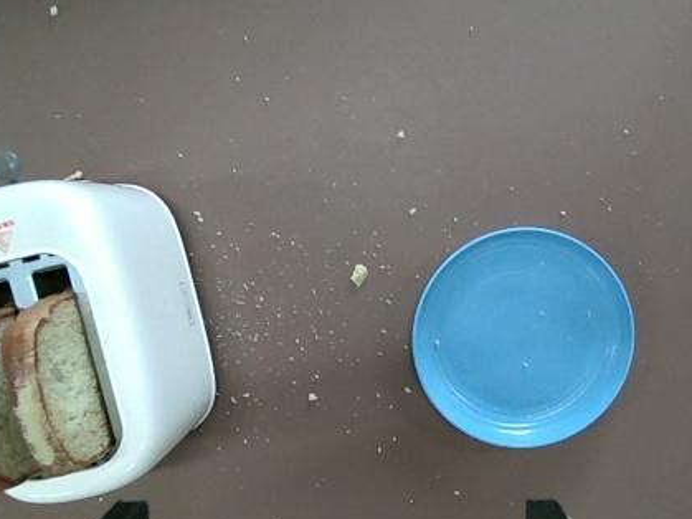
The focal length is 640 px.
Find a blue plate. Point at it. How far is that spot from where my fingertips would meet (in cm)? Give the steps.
Where the fingertips would meet: at (340, 514), depth ≈ 16.4 cm
Blue plate: at (524, 334), depth ≈ 58.4 cm
Ahead = object depth - fingertip depth = 58.4 - 16.4 = 42.0 cm
Right of the fingertips ≈ 14.2 cm
Down from the fingertips ≈ -0.5 cm
Total distance = √(ahead² + right² + down²) = √(42.0² + 14.2² + (-0.5)²) = 44.3 cm
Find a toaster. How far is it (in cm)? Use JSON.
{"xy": [17, 243], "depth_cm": 42.5}
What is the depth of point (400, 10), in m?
0.569
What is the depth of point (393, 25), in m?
0.570
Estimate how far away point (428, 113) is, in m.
0.576
